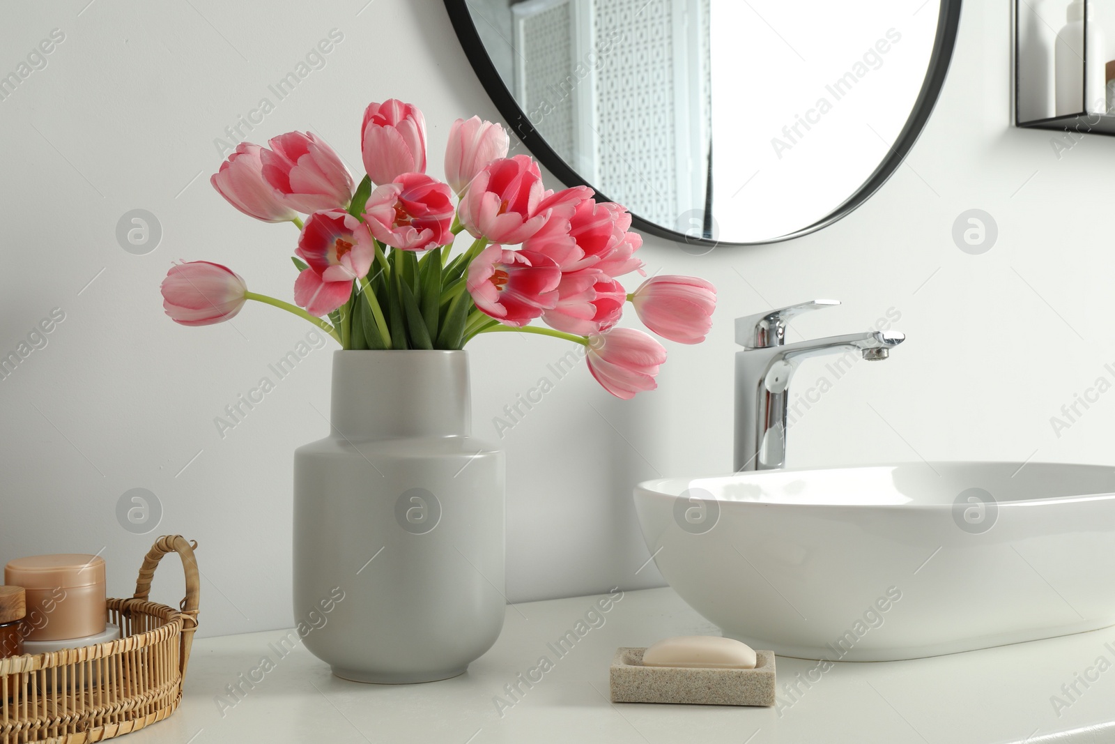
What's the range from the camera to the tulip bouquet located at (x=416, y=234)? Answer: 84.9 centimeters
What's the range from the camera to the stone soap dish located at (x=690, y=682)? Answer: 87.9 centimeters
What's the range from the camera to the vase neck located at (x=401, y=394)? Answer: 91.8 centimeters
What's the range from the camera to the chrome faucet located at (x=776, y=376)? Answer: 120.4 centimeters
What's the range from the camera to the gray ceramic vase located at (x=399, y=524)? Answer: 90.1 centimeters
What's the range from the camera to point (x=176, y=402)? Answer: 105.1 centimeters
